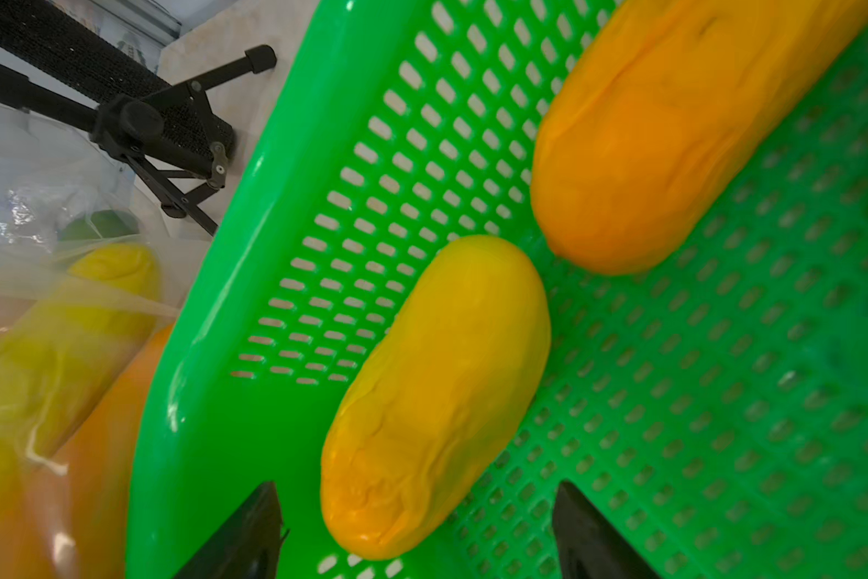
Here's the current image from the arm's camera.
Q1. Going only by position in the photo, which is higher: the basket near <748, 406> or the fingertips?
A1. The basket near <748, 406> is higher in the photo.

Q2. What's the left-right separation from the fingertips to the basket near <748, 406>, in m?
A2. 0.096 m right, approximately.

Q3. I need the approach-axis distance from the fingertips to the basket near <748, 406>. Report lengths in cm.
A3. Roughly 2.3 cm.

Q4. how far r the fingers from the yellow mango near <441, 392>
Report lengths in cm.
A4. The fingertips are 2.9 cm from the yellow mango near <441, 392>.

